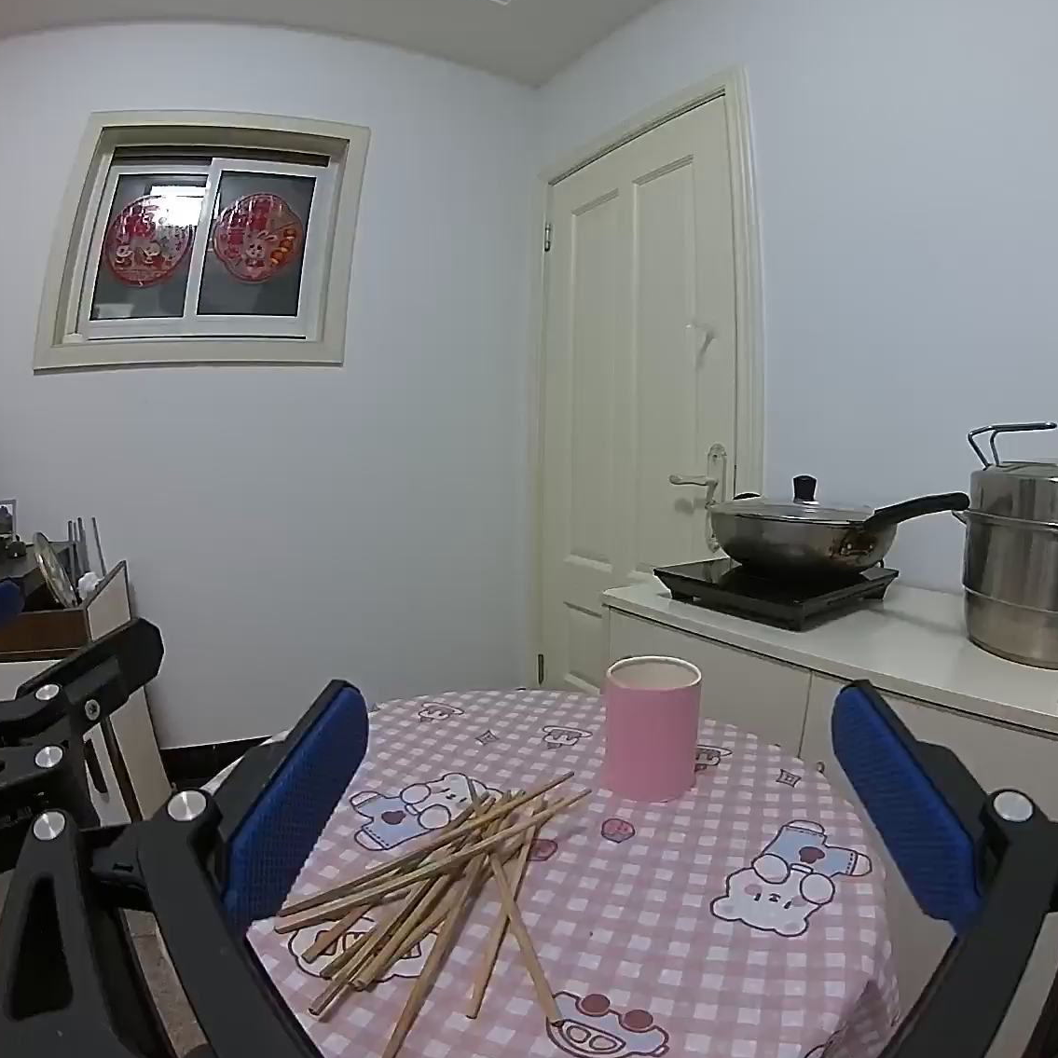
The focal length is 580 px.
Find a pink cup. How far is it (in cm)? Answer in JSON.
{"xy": [649, 692], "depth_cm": 43.6}
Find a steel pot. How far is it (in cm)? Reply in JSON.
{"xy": [799, 536], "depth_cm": 78.3}
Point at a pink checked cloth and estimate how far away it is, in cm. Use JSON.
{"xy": [711, 940], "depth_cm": 27.8}
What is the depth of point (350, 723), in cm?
10.1
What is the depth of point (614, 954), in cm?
26.9
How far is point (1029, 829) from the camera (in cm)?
5.8
